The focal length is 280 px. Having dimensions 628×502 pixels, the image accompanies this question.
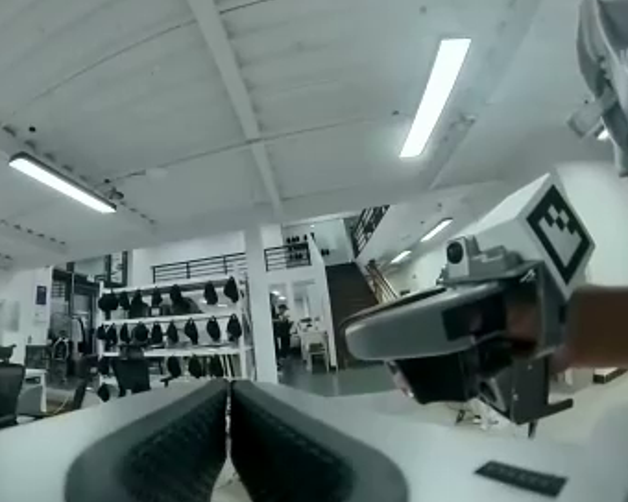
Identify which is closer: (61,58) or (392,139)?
(61,58)

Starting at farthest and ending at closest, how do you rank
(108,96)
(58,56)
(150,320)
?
1. (150,320)
2. (108,96)
3. (58,56)

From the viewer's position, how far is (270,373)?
135.10 inches

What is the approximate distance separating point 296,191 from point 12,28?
11.347ft

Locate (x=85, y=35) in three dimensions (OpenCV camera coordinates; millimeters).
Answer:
(-1228, -1309, 1010)

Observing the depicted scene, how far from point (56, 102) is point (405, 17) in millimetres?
2556

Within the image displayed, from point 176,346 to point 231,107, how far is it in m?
2.603

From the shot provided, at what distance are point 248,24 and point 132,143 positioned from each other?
1.481m

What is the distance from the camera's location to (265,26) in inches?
56.68

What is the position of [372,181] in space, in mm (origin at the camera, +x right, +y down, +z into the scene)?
(849, -975, 4065)

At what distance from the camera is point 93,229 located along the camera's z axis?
10.881ft

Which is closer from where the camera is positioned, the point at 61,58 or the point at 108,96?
the point at 61,58

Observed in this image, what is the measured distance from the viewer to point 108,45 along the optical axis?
3.741ft

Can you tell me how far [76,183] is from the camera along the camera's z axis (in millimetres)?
1802

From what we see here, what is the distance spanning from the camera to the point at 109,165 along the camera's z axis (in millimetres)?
2212

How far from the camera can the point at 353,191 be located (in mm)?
4018

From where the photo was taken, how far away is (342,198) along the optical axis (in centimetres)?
400.2

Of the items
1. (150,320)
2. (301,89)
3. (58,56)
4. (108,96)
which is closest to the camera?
(58,56)

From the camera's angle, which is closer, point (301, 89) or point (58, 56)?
point (58, 56)

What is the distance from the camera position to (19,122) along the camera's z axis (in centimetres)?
127.0

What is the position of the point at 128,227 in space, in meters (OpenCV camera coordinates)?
(-2.753, -0.353, 3.553)

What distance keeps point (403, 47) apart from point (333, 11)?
659 millimetres

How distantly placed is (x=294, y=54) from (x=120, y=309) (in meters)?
3.465
